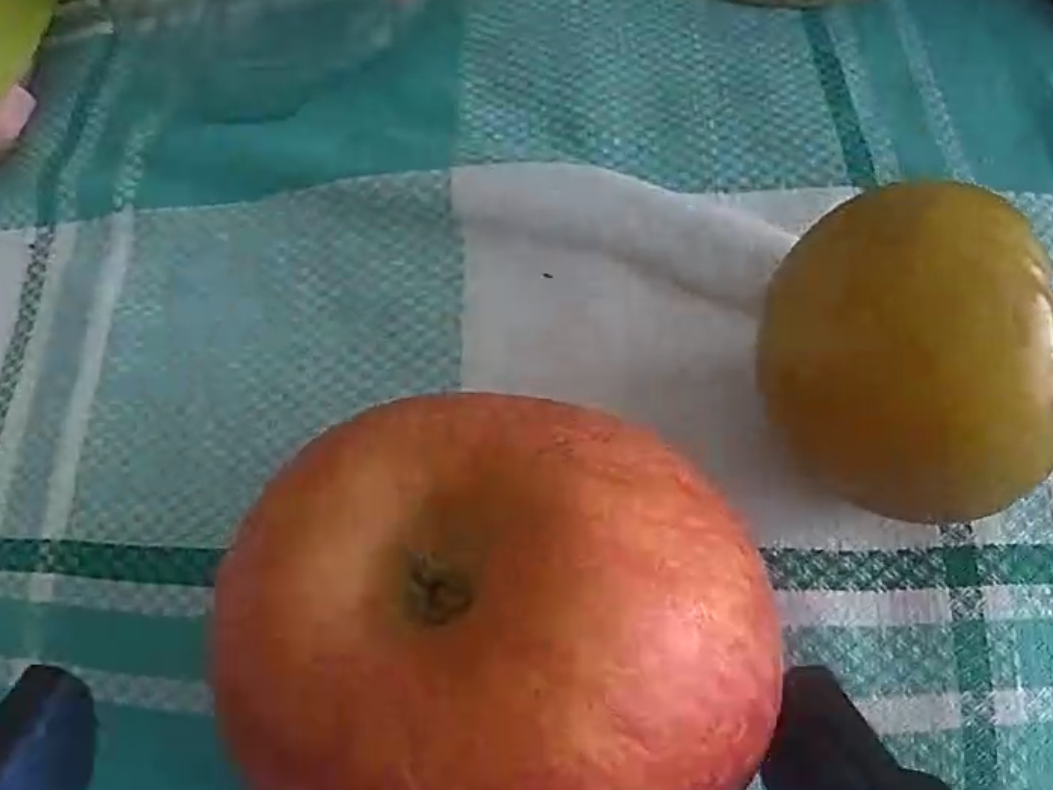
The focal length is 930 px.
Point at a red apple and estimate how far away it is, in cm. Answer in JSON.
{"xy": [496, 662], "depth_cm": 7.7}
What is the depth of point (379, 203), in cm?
17.6
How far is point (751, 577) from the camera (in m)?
0.09
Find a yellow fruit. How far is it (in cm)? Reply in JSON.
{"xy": [916, 388], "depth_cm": 10.1}
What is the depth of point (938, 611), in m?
0.12
